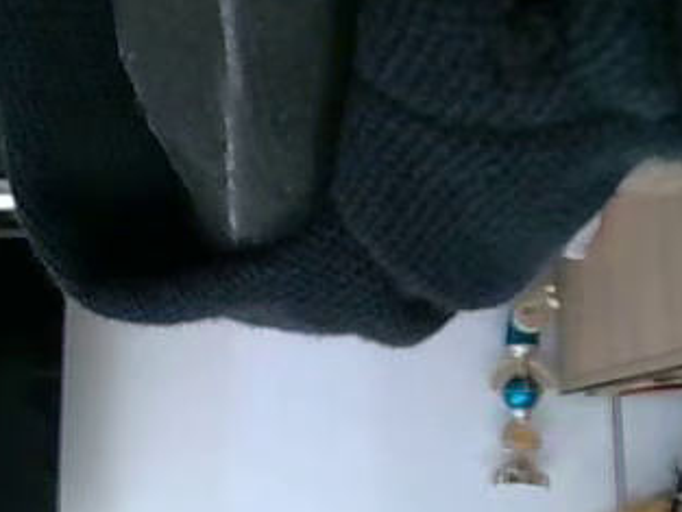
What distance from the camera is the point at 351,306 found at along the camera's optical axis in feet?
0.269

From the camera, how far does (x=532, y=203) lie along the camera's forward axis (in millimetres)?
74

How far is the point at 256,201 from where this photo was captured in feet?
0.242

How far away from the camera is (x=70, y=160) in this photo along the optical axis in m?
0.096

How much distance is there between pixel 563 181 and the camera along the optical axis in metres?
0.075

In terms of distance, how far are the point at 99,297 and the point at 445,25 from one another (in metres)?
0.047

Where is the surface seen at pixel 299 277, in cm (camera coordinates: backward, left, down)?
(-7.9, 0.4, 0.2)

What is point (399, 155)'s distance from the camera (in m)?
0.071

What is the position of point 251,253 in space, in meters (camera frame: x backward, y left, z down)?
(-0.080, 0.008, 0.000)

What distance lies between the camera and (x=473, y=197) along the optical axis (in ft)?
0.236

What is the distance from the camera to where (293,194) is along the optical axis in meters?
0.073

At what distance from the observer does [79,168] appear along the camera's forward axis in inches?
3.79

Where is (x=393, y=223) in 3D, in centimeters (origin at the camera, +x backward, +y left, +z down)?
(-7.2, -0.4, -0.3)
